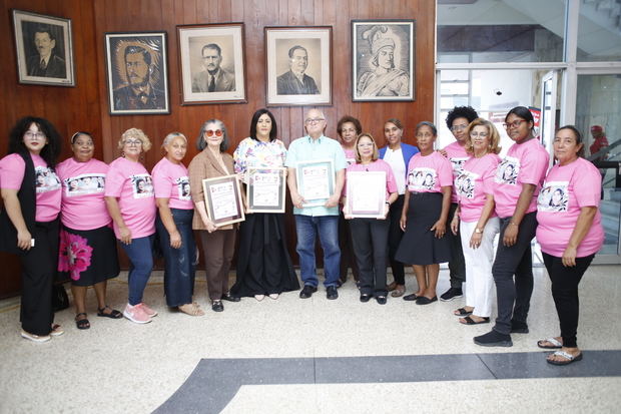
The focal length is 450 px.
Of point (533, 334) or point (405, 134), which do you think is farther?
point (405, 134)

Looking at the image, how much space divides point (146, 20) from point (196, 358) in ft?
11.2

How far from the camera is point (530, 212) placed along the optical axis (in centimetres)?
277

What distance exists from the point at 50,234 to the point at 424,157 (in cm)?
278

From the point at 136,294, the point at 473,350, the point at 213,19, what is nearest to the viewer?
the point at 473,350

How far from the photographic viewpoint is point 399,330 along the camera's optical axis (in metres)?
3.16

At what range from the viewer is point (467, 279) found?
332 cm

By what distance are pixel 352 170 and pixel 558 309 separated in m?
1.76

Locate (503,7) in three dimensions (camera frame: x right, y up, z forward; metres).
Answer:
(2.02, 2.09, 4.73)

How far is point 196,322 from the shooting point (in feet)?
11.1

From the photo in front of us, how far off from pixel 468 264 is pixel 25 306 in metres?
3.10

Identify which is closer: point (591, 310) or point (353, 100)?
point (591, 310)

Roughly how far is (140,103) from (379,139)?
2.46 meters

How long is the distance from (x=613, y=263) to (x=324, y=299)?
3346 millimetres

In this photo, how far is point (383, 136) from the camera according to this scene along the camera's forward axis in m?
4.63

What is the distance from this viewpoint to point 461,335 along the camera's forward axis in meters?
3.06

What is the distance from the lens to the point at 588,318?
133 inches

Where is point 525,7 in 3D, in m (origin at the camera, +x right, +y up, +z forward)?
(2.24, 2.08, 4.70)

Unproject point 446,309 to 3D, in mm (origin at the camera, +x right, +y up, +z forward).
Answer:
(1077, -811, 3584)

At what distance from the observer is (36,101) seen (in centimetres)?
413

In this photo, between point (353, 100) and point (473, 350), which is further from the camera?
point (353, 100)

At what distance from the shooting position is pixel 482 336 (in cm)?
293

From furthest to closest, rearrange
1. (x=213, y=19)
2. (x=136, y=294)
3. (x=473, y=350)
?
(x=213, y=19) → (x=136, y=294) → (x=473, y=350)
